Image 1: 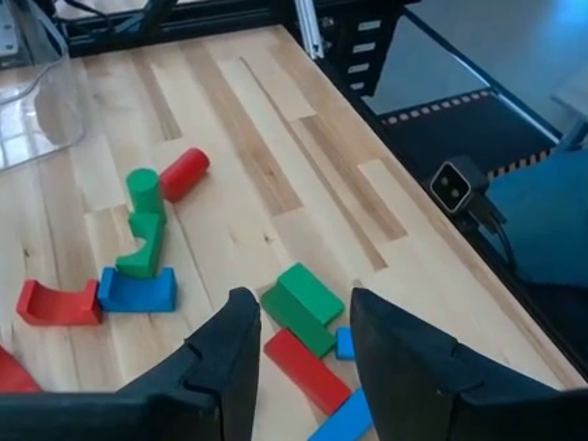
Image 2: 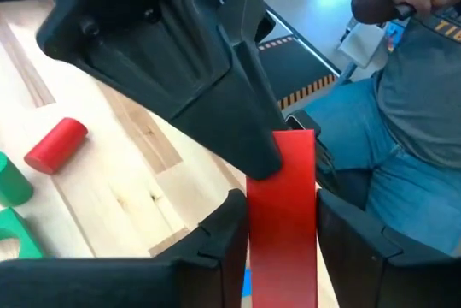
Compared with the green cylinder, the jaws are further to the right in the image.
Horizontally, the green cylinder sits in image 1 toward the left.
